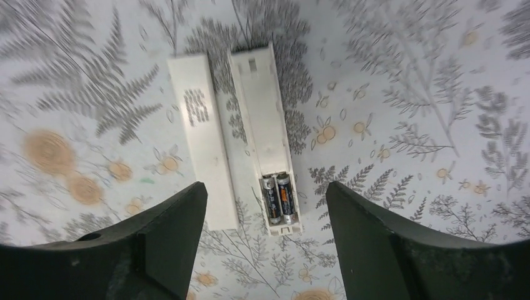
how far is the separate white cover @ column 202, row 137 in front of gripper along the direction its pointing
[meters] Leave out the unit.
0.063
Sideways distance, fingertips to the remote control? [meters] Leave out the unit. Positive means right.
-0.005
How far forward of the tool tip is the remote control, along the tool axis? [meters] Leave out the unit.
0.056
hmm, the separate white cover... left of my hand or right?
left
